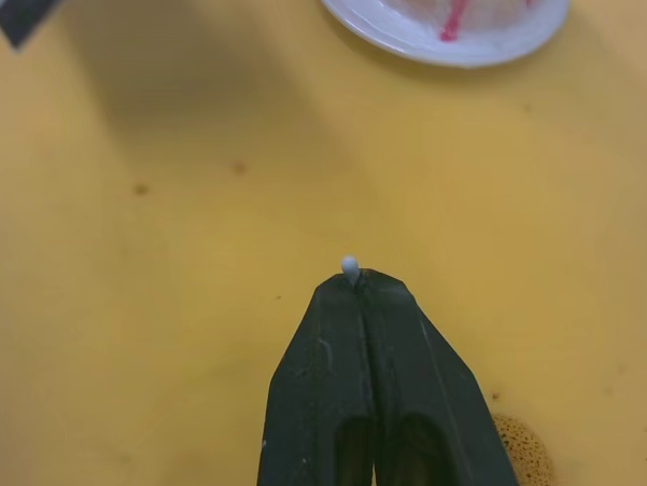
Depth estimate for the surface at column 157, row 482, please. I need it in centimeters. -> 10.9 cm
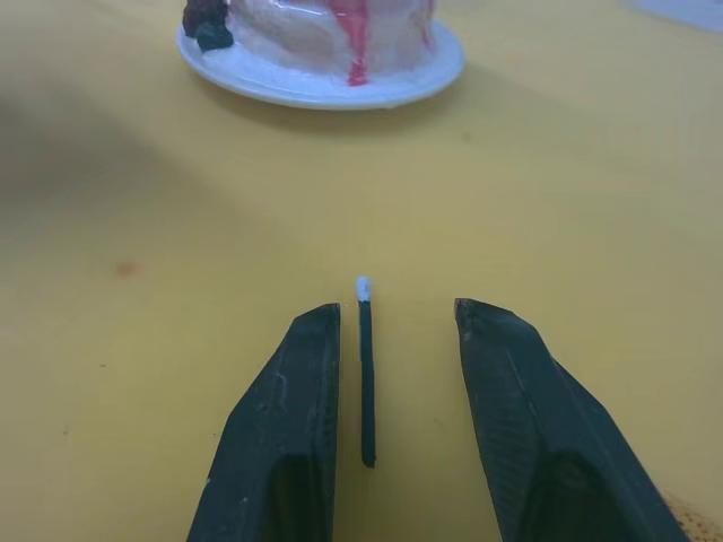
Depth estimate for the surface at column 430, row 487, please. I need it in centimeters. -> 8.2 cm
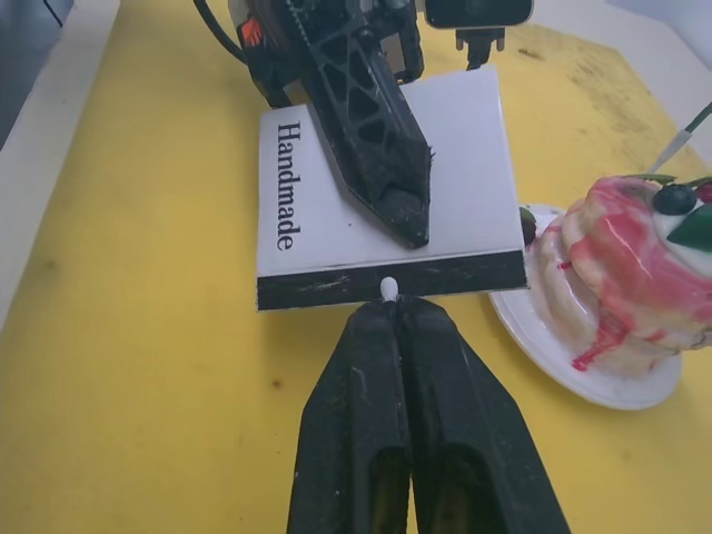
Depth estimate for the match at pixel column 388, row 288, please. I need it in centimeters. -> 12.4 cm
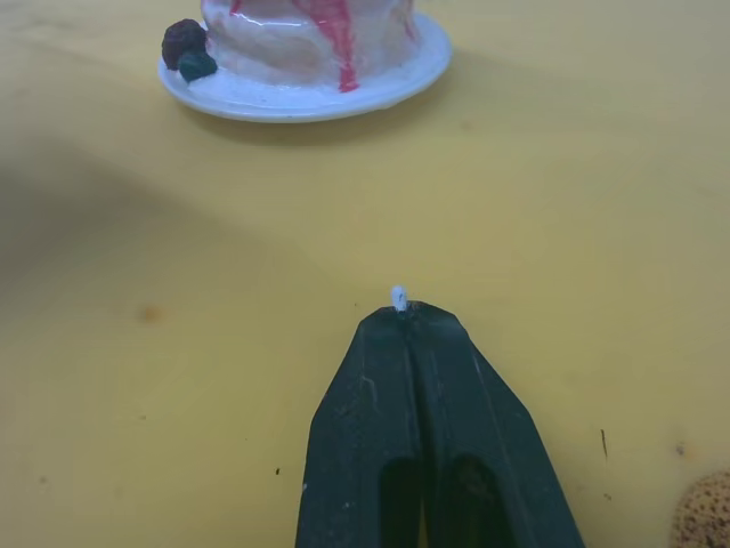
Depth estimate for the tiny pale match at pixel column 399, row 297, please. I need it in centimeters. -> 9.9 cm
